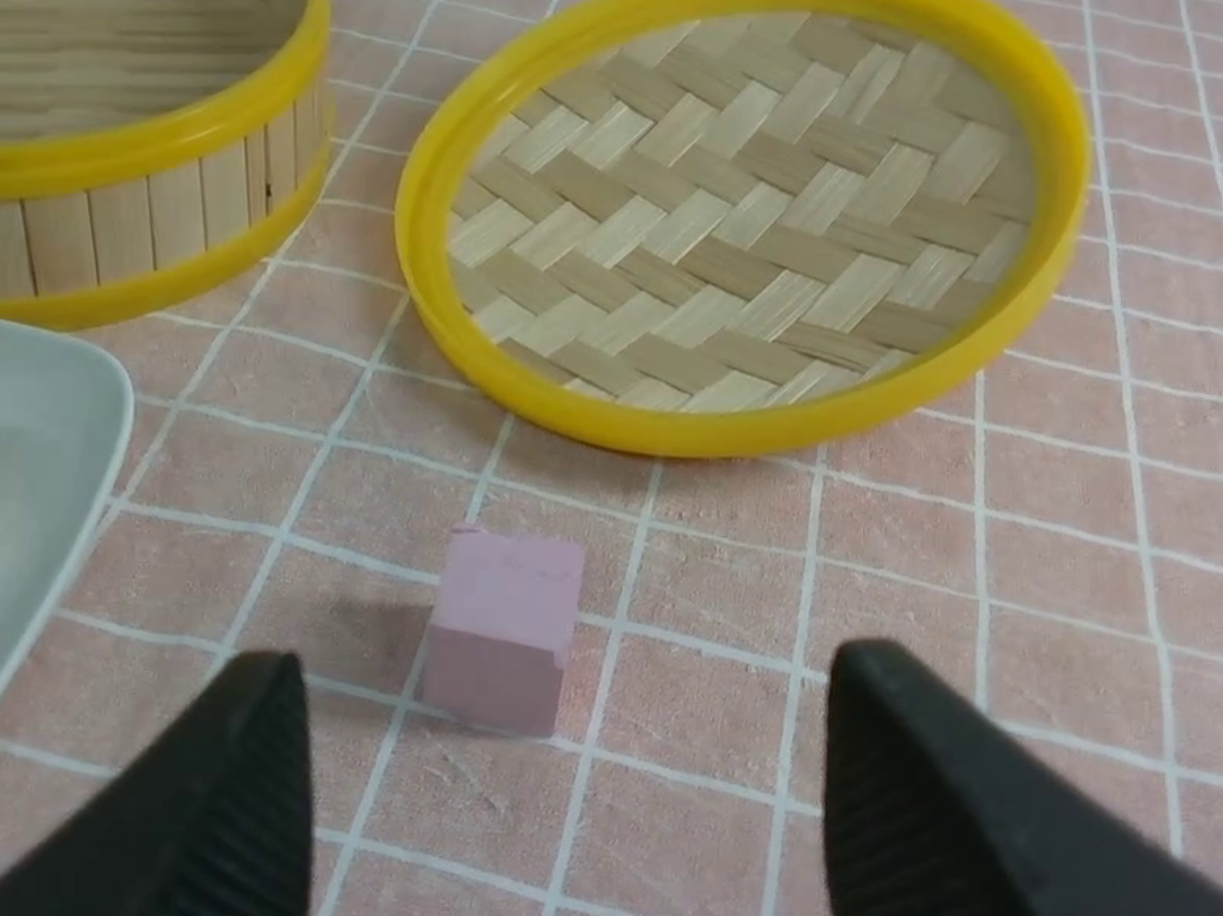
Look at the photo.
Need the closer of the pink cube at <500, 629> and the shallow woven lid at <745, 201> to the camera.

The pink cube sits closer.

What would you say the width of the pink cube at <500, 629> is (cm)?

Around 3.4 cm, I'd say.

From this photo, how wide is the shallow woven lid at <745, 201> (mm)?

Best guess: 191 mm.

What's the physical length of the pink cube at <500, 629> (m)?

0.047 m or so.

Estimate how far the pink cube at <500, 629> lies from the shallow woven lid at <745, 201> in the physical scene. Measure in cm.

The distance is about 21.5 cm.

